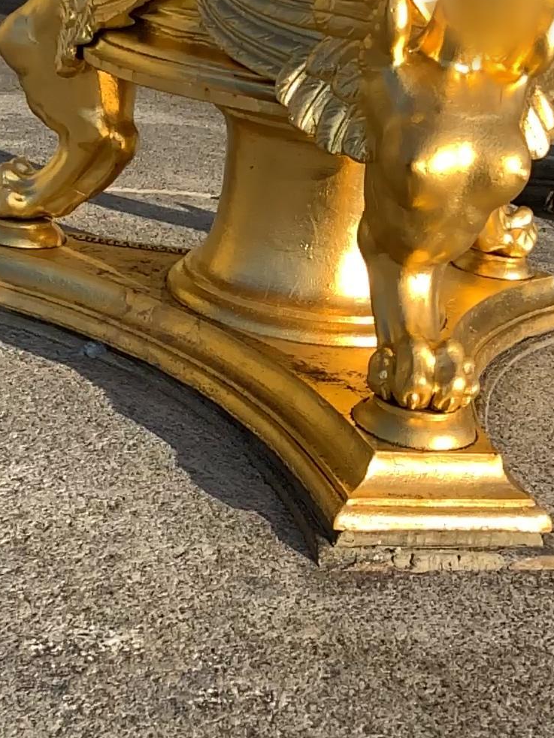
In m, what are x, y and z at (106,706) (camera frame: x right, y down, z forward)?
(-0.11, 0.22, 0.75)

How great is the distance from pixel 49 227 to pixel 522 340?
0.62 metres

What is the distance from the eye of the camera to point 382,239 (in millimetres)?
1032

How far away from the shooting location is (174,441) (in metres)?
1.12

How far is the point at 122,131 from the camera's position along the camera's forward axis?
1392 mm

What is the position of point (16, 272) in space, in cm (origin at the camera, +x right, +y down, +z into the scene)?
(-30, -11, 139)

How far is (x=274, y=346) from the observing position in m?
1.19

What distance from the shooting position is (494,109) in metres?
0.98

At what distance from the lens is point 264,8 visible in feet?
3.48

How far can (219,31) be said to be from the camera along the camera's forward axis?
108 centimetres

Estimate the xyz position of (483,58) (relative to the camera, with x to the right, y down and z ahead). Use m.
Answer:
(0.16, -0.24, 0.97)

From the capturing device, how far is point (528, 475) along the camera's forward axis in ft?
3.84

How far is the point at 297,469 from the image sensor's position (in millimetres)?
1050
